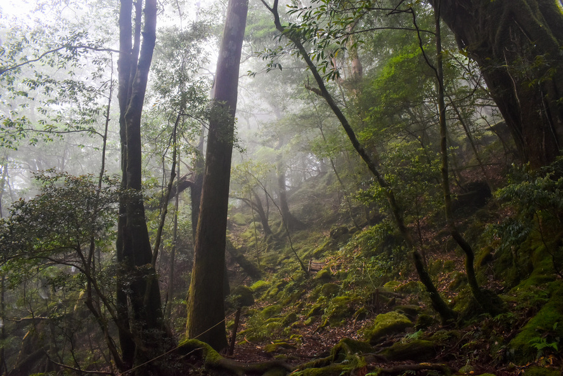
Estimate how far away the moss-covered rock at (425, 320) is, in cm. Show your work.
Edges: (415, 321), (435, 321)
Actual size ≈ 31.3 cm
Apparent size = 435 - 415 = 20 px
Focal length ≈ 300 px
Distance = focal length × actual size / apparent size = 300 × 31.3 / 20 = 469.5 cm
